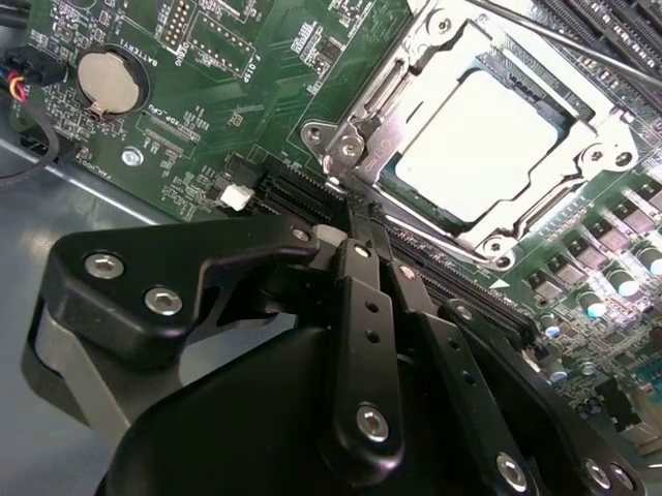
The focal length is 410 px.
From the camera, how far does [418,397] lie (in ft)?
0.269

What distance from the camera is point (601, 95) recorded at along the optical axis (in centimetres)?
13.0

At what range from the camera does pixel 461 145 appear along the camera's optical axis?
0.446 feet

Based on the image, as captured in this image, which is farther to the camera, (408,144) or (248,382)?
(408,144)

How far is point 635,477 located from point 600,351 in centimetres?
13.8

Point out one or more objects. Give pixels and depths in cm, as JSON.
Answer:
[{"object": "cpu cover", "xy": [385, 140], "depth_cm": 13.7}]

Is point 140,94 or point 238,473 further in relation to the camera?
point 140,94

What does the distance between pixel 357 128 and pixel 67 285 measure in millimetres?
101

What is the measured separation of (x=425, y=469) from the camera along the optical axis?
6.6 centimetres

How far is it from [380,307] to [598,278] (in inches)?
5.05

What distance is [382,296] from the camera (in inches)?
3.93

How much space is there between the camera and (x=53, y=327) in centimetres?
6.9

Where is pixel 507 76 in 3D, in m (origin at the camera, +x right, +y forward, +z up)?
(0.056, 0.127, 0.053)

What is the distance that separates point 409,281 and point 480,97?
62 millimetres

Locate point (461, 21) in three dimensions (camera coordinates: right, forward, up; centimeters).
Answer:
(3.9, 11.9, 6.6)

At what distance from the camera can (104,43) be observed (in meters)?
0.132

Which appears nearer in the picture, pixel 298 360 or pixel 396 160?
pixel 298 360

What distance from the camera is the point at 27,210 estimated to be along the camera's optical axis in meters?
0.135
